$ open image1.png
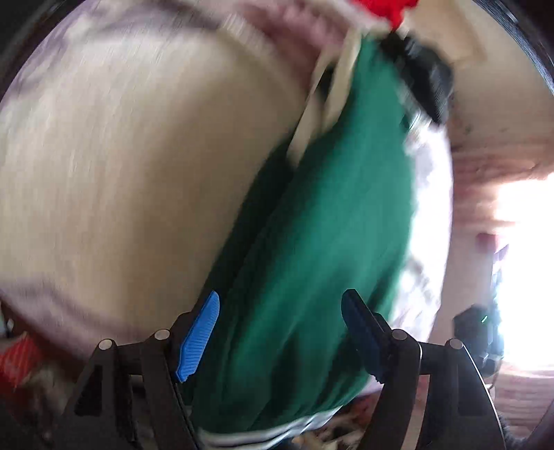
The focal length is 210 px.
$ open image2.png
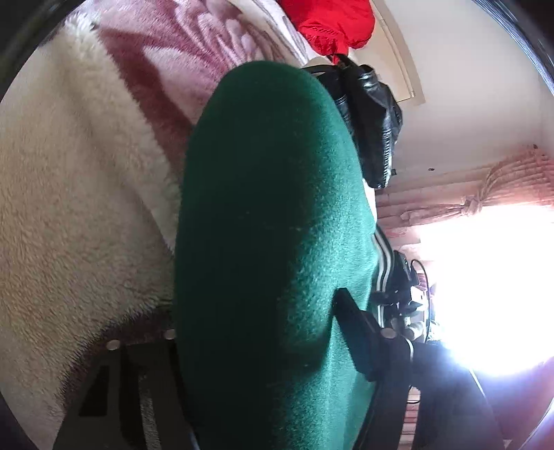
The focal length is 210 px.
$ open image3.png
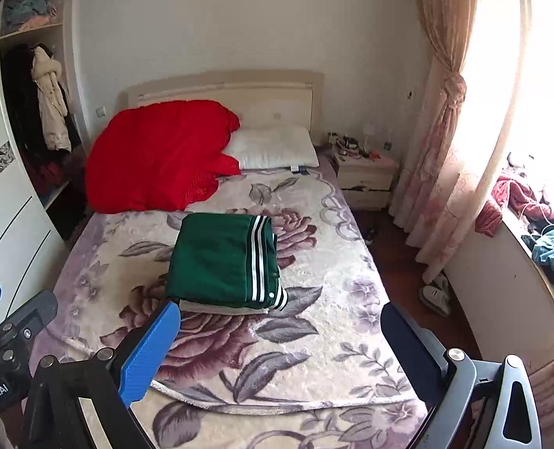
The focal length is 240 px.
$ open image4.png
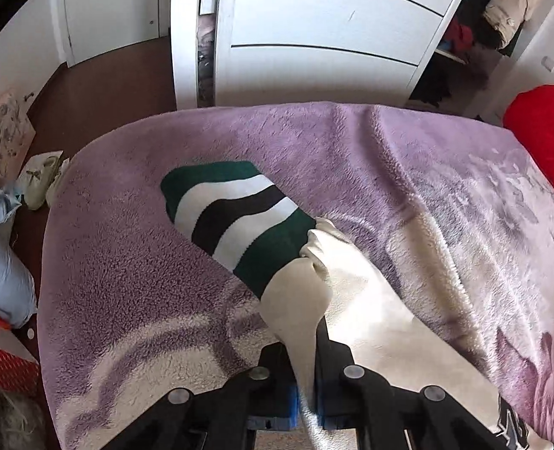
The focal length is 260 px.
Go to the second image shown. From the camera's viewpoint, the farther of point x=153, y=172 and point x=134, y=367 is point x=153, y=172.
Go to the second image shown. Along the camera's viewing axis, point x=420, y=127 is 136.5 centimeters out.
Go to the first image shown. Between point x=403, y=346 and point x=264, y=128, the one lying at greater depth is point x=264, y=128.
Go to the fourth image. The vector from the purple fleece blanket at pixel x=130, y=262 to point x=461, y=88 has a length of 190.3 centimeters.
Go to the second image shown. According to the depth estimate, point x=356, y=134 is 32.8 centimeters from the camera.
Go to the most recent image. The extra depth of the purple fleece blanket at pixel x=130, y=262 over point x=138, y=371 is 4.4 centimeters.
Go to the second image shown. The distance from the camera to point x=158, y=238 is 11.0 centimeters.
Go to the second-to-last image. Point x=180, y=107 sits 130.1 centimeters from the camera.
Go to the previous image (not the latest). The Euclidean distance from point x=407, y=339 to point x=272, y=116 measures 179.2 centimeters.
